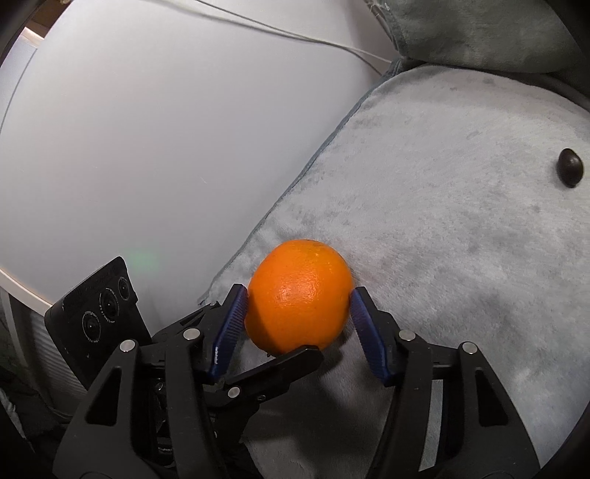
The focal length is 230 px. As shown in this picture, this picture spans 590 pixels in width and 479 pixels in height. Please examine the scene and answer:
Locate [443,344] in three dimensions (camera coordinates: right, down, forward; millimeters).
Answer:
(82, 62, 96)

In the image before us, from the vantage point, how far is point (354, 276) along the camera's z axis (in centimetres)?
15.5

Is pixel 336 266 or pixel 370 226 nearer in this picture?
pixel 336 266

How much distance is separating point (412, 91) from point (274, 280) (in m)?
0.245

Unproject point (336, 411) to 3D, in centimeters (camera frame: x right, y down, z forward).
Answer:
(2.5, 11.5, 11.1)

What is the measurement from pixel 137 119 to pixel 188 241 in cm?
15.0

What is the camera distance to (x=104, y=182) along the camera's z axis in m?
0.167

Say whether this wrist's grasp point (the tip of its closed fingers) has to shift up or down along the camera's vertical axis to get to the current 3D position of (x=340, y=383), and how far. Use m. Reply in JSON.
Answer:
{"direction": "down", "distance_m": 0.060}

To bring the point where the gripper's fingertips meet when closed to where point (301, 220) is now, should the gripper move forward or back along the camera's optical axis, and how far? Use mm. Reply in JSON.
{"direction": "forward", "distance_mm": 87}

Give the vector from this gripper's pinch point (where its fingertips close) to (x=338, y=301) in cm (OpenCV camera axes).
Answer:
(2.1, 0.0, -1.6)

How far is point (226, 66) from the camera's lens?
6.87 inches

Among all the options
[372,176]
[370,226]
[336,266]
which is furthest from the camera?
[372,176]

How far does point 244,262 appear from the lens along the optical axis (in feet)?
0.800

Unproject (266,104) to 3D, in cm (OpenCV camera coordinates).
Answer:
(-3.2, -13.7, 21.4)

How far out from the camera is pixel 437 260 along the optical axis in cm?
12.1

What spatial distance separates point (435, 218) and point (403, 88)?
0.178 meters

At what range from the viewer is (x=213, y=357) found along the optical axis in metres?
0.067

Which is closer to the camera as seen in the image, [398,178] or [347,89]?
[398,178]

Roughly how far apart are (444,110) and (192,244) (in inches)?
12.18

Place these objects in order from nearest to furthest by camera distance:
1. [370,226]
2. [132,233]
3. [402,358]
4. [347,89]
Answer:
1. [402,358]
2. [370,226]
3. [132,233]
4. [347,89]

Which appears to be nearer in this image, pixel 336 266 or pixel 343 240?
pixel 336 266

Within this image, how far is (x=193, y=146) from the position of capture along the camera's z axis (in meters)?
0.202

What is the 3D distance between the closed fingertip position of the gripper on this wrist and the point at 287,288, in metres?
0.020

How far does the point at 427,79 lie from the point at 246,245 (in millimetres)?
295

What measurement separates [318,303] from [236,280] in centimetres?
15.1

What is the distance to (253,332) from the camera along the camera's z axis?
0.117 meters

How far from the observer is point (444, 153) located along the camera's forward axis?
0.146 meters
